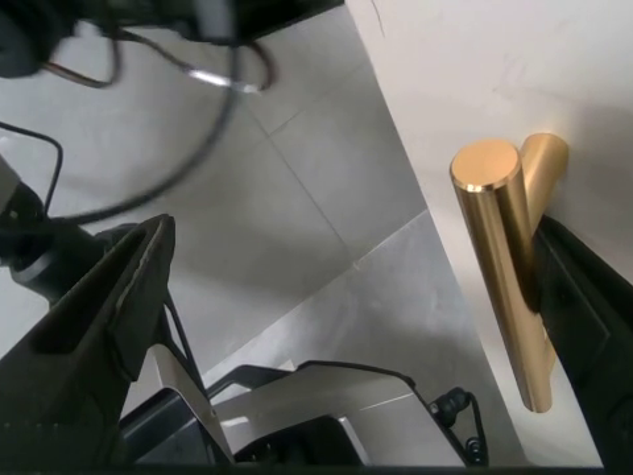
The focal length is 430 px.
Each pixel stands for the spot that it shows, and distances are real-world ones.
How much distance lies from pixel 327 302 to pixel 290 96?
465 mm

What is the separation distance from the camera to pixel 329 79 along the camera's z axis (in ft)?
2.11

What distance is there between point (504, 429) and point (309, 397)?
30.8 centimetres

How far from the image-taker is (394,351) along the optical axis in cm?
81.0

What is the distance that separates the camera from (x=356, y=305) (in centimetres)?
90.2

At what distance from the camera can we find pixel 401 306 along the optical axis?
851 millimetres

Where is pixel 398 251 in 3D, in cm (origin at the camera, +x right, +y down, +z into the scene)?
(17.5, 2.9, 91.6)

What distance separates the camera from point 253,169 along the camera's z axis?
70.4 cm

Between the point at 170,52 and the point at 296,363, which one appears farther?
the point at 296,363

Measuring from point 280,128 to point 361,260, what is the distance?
0.38m

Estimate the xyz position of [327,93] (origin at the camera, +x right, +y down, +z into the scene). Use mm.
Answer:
(17, -222, 660)

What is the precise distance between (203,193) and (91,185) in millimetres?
166

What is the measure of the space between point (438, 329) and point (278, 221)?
35.4 cm

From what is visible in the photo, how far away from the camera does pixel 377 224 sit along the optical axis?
2.901 ft

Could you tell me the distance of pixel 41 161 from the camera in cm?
60.3

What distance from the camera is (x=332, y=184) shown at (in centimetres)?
77.9

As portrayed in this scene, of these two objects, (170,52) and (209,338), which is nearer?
(170,52)

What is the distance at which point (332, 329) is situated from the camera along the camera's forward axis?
0.89m

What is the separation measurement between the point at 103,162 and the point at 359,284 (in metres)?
0.55

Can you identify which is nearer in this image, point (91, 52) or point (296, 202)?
point (91, 52)

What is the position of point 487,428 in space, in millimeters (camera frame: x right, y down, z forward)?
(266, 298, 671)
